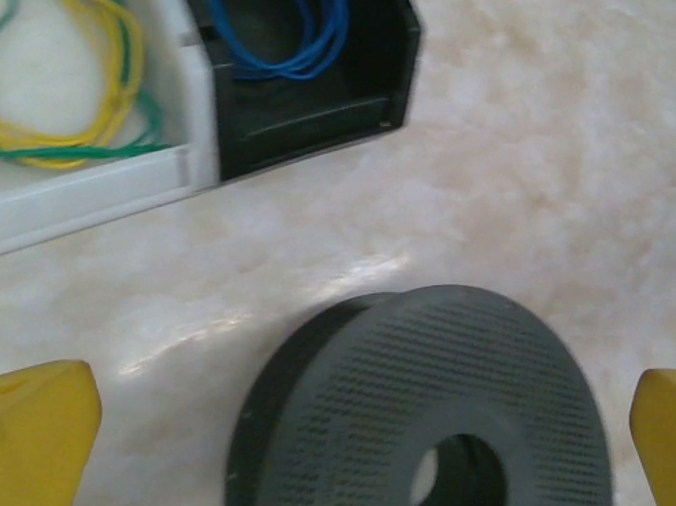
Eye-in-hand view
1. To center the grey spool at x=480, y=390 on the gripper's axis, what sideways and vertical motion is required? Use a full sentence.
Aligning the claw with the grey spool at x=480, y=390 in the gripper's own frame takes 2.3 inches to the right and 5.3 inches down.
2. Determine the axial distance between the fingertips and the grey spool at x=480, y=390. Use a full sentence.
The gripper's remaining advance to be level with the grey spool at x=480, y=390 is 5.2 inches.
